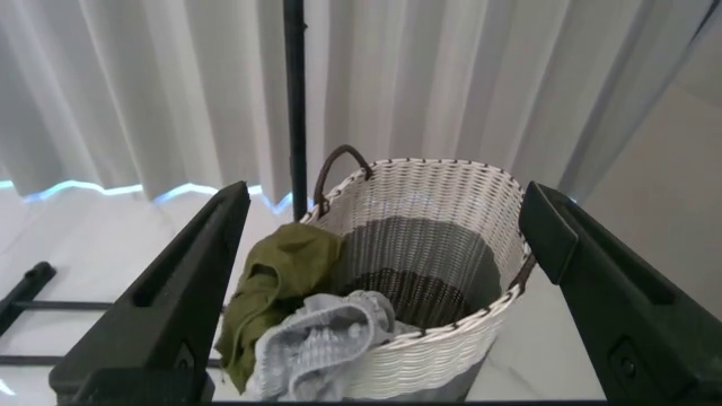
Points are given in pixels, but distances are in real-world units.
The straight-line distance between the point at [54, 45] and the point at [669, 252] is 68 inches.
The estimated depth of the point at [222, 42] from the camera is 40 inches.
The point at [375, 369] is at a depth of 17 inches.
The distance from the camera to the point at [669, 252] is 36 inches.
